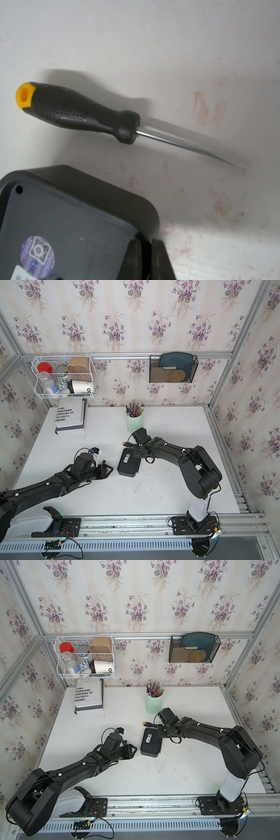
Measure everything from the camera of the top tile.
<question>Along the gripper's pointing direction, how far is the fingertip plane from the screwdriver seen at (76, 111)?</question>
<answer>Roughly 5.1 cm ahead of the tips.</answer>
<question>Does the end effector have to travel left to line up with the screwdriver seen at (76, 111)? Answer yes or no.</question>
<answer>Yes</answer>
